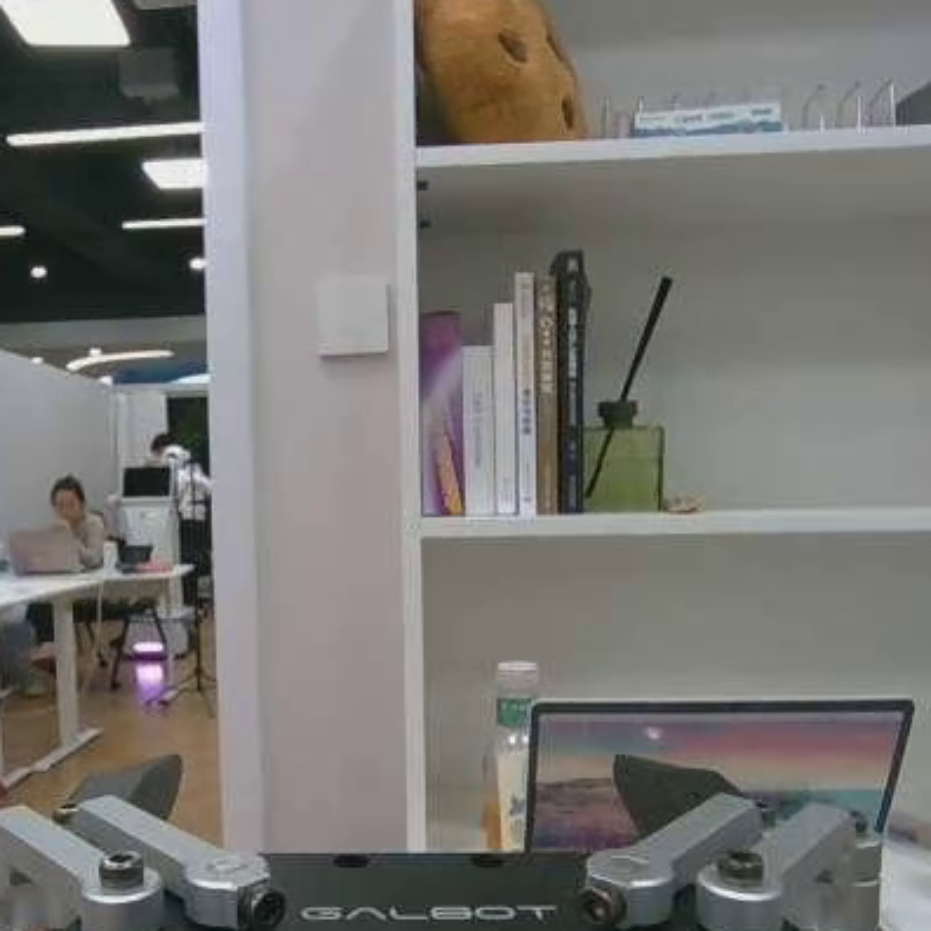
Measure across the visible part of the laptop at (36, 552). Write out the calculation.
True size ≈ 35.5 cm
Edges: (9, 555), (77, 548)
Size in pixels = sqrt((77 - 9)^2 + (555 - 548)^2) = 68 px
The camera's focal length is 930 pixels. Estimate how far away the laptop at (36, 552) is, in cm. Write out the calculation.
Depth = focal length * true size / size in pixels = 930 * 35.5 / 68 = 485.5 cm
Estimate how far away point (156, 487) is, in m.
5.129
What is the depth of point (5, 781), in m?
3.442
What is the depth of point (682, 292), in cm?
107.5
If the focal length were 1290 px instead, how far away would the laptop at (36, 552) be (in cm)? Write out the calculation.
Depth = focal length * true size / size in pixels = 1290 * 35.5 / 68 = 673.5 cm
